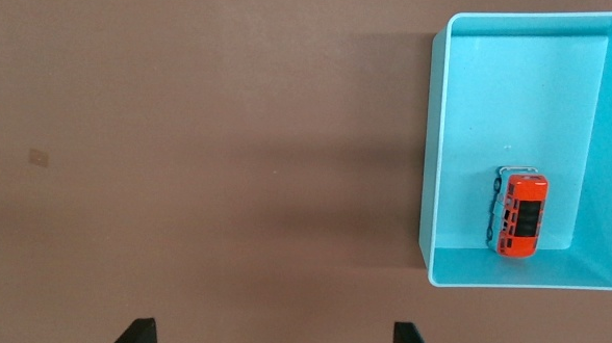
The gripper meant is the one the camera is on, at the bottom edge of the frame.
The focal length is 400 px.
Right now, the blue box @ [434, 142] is 0.382 metres from the gripper tips.
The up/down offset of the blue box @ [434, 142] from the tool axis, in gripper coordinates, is 0.073 metres up.
